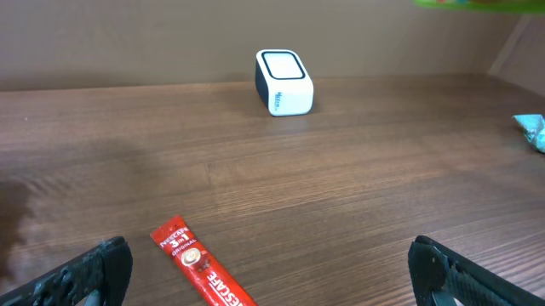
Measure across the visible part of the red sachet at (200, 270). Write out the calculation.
Physical span ~ 2.7 cm
Endpoints: (190, 280), (214, 259)
Apparent span = sqrt((214 - 190)**2 + (280 - 259)**2) = 32 px
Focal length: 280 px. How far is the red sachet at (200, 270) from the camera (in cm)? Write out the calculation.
Distance from the camera = focal length * physical span / apparent span = 280 * 2.7 / 32 = 23.6 cm
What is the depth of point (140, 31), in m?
0.51
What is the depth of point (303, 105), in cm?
51.7
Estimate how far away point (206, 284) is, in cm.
23.9
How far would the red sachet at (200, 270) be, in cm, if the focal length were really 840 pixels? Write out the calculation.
Distance from the camera = focal length * physical span / apparent span = 840 * 2.7 / 32 = 70.9 cm
